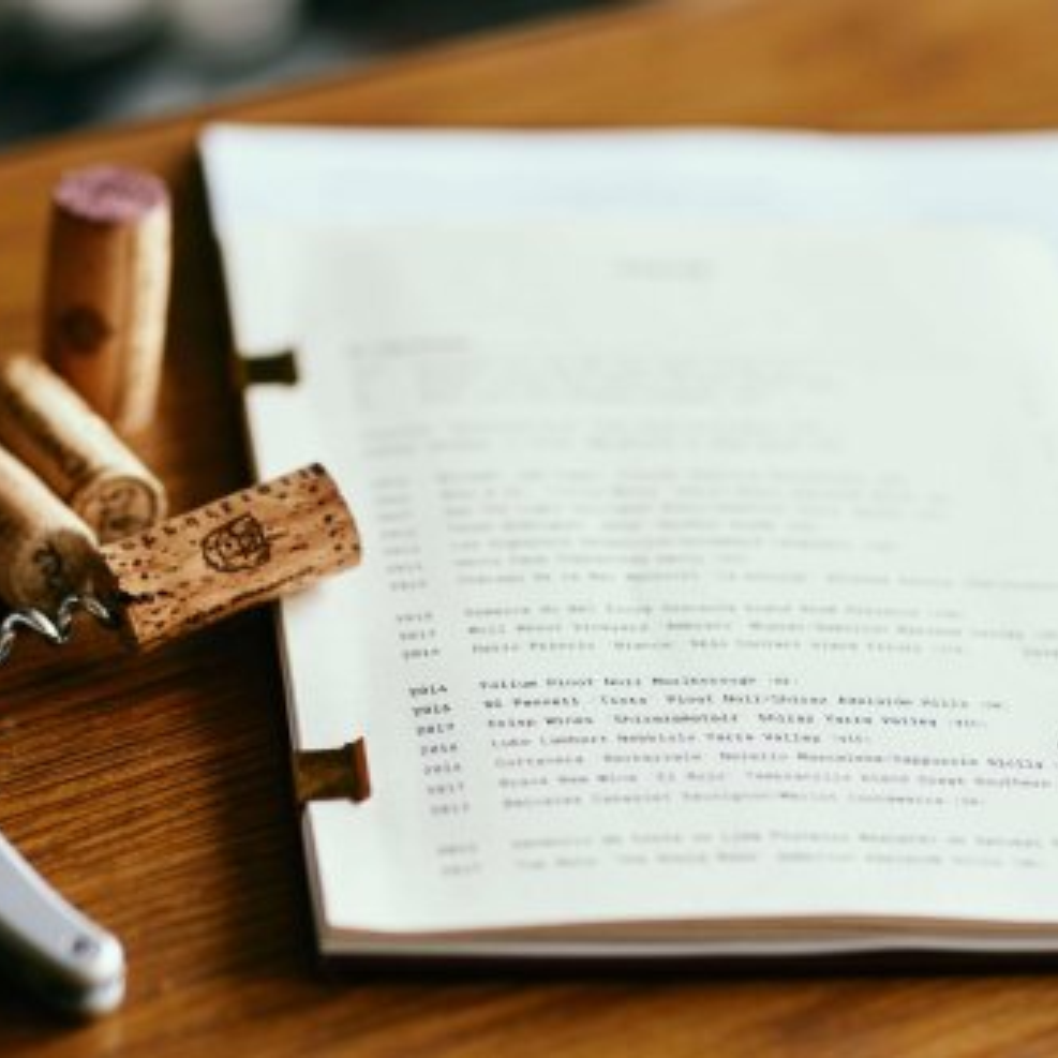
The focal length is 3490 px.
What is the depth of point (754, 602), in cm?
59.4
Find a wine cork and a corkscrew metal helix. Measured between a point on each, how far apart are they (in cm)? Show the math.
Wine cork: pixel (110, 287), depth ≈ 61.1 cm
Corkscrew metal helix: pixel (8, 638), depth ≈ 57.8 cm
Gap across the image ≈ 6.2 cm
Depth gap = 61.1 - 57.8 = 3.3 cm
Straight-line distance = sqrt(gap across the image^2 + depth gap^2) = sqrt(6.2^2 + 3.3^2) = 7.0 cm
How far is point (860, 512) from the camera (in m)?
0.617
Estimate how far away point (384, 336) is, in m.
0.646
